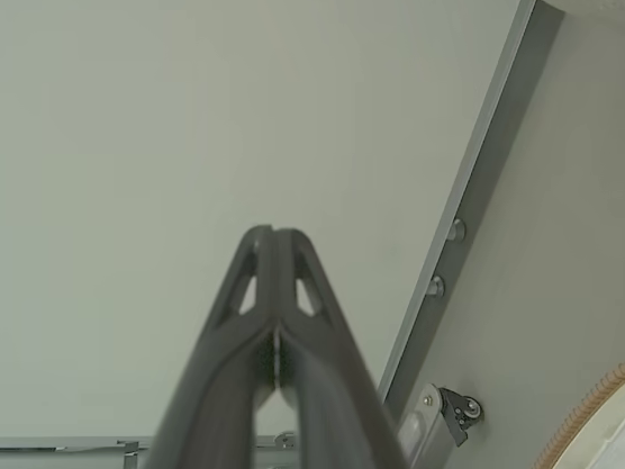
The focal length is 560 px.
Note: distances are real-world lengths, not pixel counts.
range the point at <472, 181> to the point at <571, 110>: 0.21 m
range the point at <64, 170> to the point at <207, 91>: 0.19 m
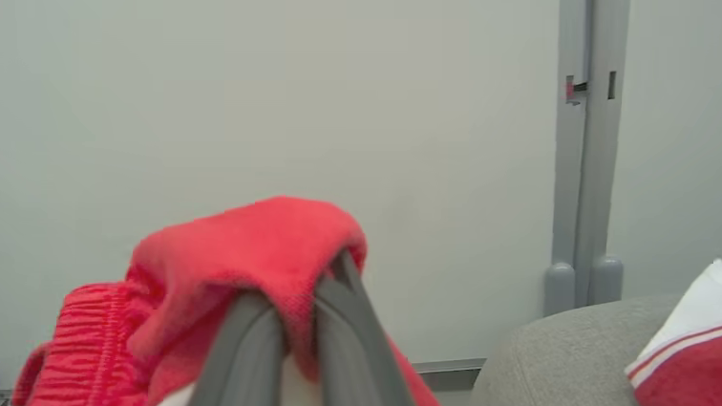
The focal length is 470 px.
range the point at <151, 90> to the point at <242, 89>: 0.12 m
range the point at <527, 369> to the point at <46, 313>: 0.70 m
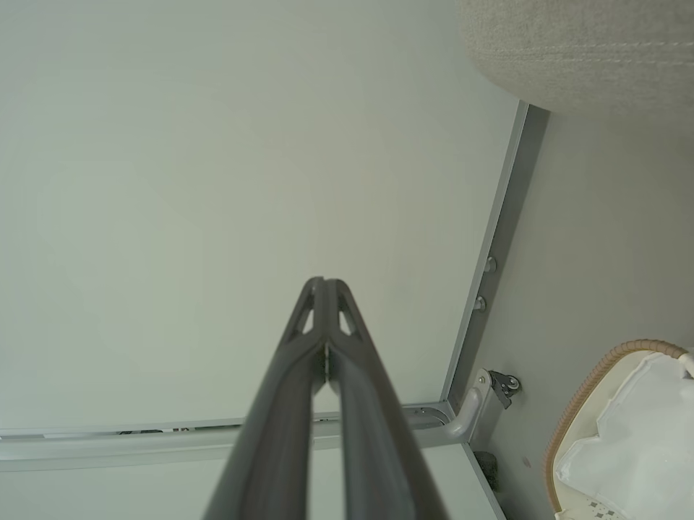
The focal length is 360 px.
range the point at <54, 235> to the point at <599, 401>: 0.84 m
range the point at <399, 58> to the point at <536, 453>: 0.77 m
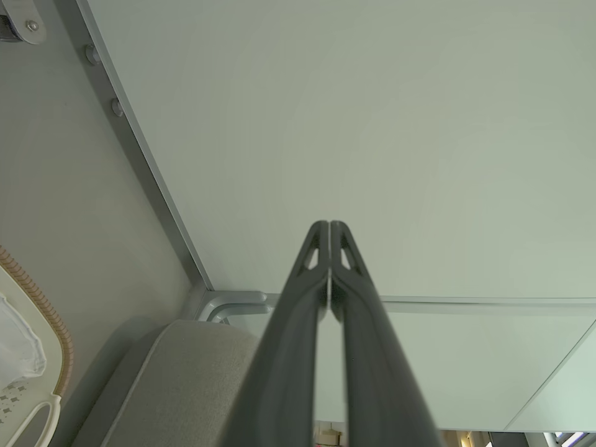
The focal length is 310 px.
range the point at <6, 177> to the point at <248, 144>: 0.37 m
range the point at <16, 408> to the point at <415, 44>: 0.73 m
